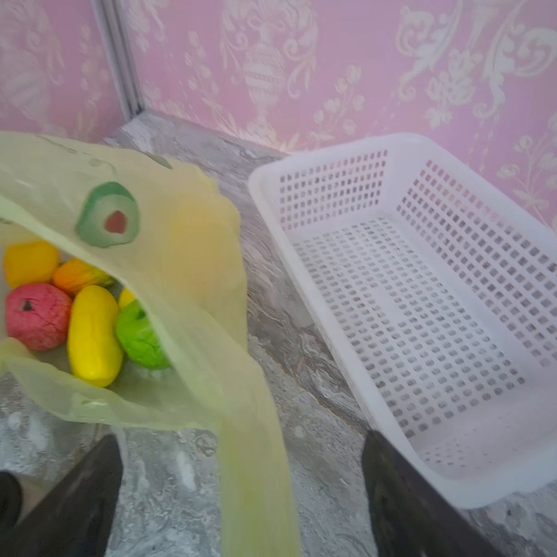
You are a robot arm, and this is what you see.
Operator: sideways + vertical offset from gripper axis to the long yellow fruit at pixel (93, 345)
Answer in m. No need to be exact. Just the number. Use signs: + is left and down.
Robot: +0.14, +0.12
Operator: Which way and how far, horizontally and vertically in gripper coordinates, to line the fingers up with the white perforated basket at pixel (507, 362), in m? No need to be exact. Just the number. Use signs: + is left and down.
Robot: -0.30, +0.15
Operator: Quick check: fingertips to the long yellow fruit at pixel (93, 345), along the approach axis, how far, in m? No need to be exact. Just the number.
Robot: 0.19
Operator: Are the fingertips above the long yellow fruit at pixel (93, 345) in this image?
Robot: no
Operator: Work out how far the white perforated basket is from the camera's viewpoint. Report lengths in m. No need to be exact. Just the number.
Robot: 0.35
